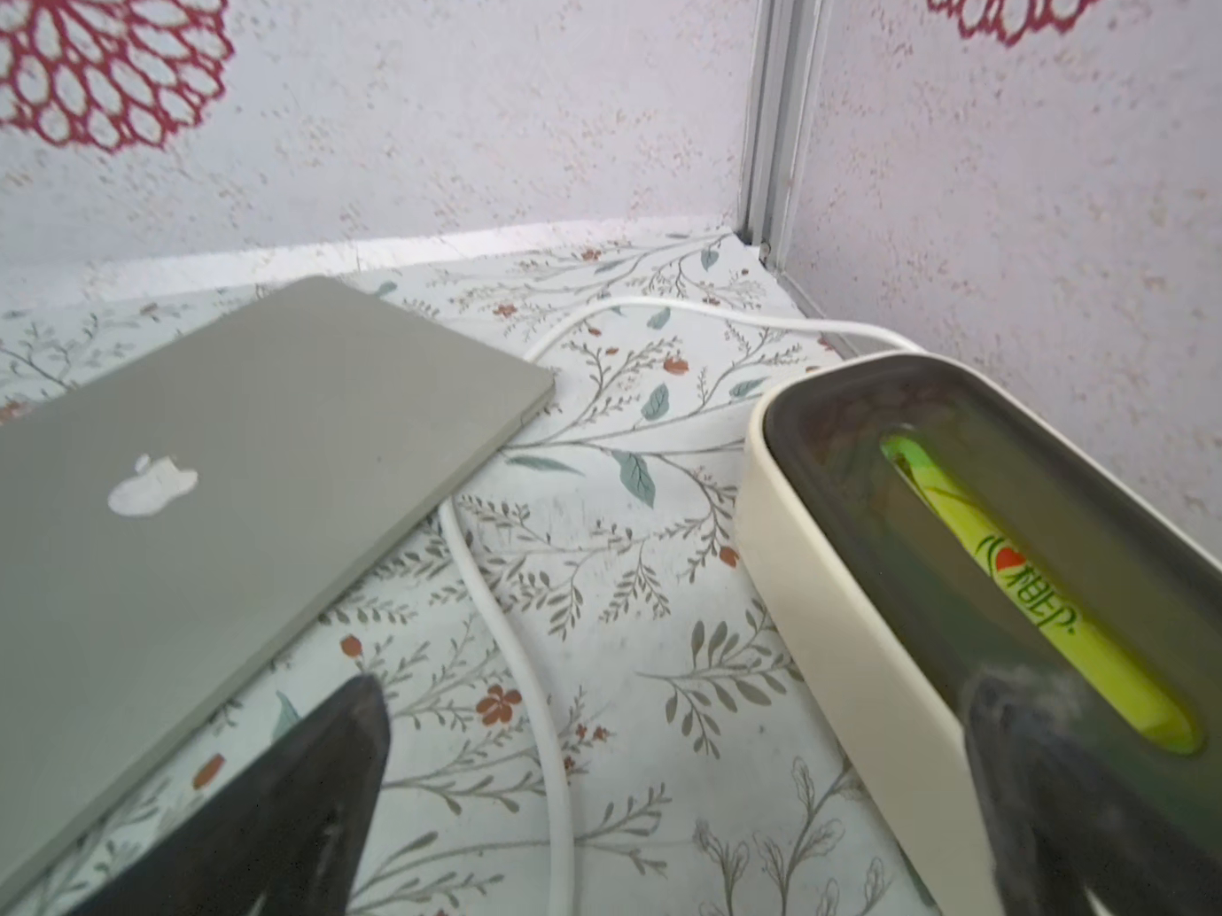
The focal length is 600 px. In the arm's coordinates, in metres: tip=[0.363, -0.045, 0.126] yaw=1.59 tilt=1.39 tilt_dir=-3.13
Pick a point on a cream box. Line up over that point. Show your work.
Cream box: pixel (849, 593)
Spot straight below the gripper: below the picture
Gap right in the picture: about 0.051 m
Gap up in the picture: about 0.061 m
Picture right, in the arm's axes = (cos(yaw), sin(yaw)) = (cos(1.59), sin(1.59)) = (-0.019, 1.000)
Picture up, in the arm's axes = (-sin(yaw), cos(yaw)) = (-1.000, -0.019)
Move = gap right * picture right + gap up * picture up = 0.051 * (-0.019, 1.000) + 0.061 * (-1.000, -0.019) = (-0.062, 0.050) m
Target = tip + move = (0.363, -0.045) + (-0.062, 0.050) = (0.301, 0.005) m
Distance to move = sqrt((-0.062)^2 + 0.050^2) = 0.080 m
Lined up before the move (within 0.02 m)? 0.080 >= 0.02, so no
